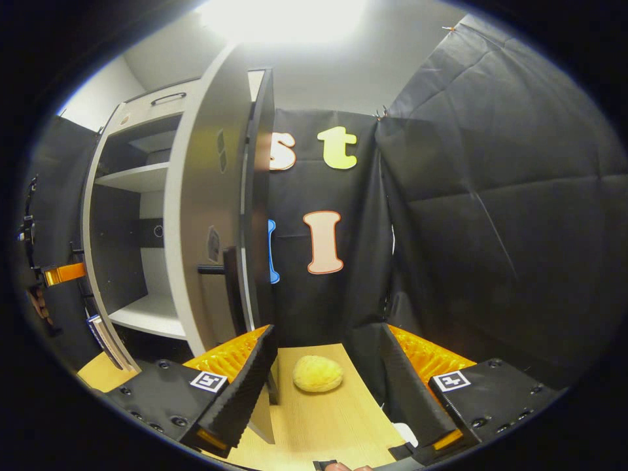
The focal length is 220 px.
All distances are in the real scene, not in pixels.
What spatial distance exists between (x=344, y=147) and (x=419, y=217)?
0.506 meters

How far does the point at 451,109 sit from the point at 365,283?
79.3cm

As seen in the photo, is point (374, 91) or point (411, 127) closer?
point (411, 127)

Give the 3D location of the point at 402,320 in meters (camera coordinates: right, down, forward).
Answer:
(0.336, 0.370, 0.699)

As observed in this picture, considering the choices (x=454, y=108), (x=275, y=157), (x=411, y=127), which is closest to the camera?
(x=454, y=108)

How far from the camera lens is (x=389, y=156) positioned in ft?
2.400

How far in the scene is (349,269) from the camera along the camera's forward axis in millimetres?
875

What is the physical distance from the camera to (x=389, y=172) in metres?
0.751

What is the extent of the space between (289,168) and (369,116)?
1.720ft

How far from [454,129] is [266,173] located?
0.498m

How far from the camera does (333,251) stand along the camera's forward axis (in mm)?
856

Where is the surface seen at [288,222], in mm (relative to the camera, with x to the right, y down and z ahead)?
(-100, -60, 825)

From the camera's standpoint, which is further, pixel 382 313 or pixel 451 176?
pixel 382 313

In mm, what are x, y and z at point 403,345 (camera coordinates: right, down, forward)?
(54, 76, 104)

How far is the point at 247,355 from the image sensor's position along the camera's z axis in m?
0.099

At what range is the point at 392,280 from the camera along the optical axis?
82.1 centimetres

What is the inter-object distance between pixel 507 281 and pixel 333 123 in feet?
3.090

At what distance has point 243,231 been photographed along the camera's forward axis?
0.341 m

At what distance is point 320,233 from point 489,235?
0.623 m

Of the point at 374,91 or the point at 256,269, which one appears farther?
the point at 374,91

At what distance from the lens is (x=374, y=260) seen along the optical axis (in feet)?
2.770

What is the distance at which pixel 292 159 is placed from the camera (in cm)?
81.9

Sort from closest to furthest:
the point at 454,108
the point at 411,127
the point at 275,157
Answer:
the point at 454,108 → the point at 411,127 → the point at 275,157
